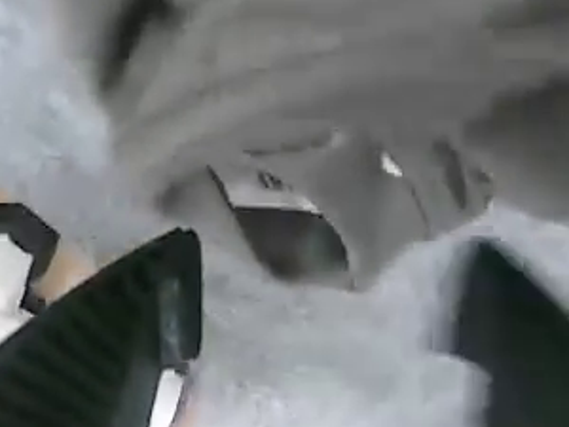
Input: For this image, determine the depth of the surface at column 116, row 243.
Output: 21.0 centimeters
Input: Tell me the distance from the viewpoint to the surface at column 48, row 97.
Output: 18.0 centimeters
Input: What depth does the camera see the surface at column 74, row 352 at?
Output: 10.5 centimeters
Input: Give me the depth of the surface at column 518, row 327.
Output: 11.1 centimeters
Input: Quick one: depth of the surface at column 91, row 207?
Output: 20.2 centimeters
